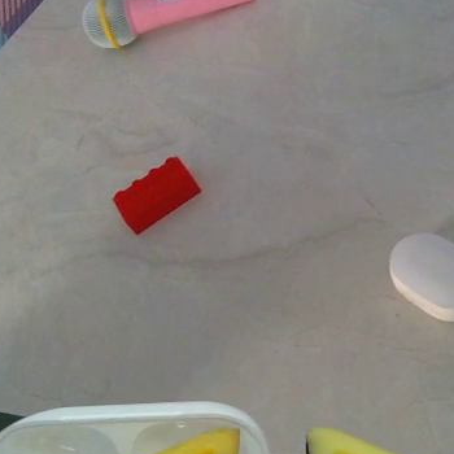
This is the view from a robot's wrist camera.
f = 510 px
**Is the red brick at column 156, row 193 farther from the camera than the white pebble-shaped case at column 439, row 275, or is it the other way around?
(A) the white pebble-shaped case (B) the red brick**
B

**Estimate depth: the pink toy microphone at column 167, row 9.
(A) 51.4 centimeters (B) 24.2 centimeters**
A

**Judging by the image, how wide do you think the red brick at column 156, row 193 is?
(A) 6.6 centimeters (B) 3.5 centimeters**
B

**Need to know how long the red brick at column 156, row 193 is before moving on.
(A) 6.4 centimeters (B) 20.1 centimeters (C) 11.3 centimeters (D) 35.7 centimeters**
A

